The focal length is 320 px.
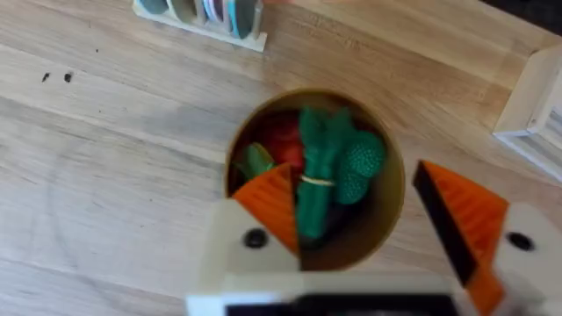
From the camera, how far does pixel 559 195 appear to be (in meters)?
0.386

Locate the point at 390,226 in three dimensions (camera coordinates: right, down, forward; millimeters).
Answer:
(85, 50, 243)

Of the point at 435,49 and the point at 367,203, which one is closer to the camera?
the point at 367,203

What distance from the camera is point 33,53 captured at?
0.295 meters

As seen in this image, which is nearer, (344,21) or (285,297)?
(285,297)

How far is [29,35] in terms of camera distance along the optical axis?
29.5cm

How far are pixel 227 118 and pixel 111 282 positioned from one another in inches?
7.53

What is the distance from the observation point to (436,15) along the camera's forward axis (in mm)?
366

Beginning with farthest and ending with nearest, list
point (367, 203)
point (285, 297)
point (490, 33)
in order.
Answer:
1. point (490, 33)
2. point (367, 203)
3. point (285, 297)

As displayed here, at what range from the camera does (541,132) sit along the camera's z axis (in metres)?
0.356

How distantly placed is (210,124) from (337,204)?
5.80 inches

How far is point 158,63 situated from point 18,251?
21.4cm

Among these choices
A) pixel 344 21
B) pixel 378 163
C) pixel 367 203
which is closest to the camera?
pixel 378 163

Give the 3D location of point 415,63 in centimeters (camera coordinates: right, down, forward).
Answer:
(15.4, -11.0, 36.0)

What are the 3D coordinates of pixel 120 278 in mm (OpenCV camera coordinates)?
(-149, 111, 303)

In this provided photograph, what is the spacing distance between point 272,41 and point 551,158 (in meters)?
0.350

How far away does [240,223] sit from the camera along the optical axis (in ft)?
0.415

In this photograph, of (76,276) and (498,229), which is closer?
(498,229)

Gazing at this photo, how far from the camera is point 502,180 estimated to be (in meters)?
0.373

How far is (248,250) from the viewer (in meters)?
0.112

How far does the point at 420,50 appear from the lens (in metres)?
0.361

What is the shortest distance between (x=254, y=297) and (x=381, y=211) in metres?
0.193

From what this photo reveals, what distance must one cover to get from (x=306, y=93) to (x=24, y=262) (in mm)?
294
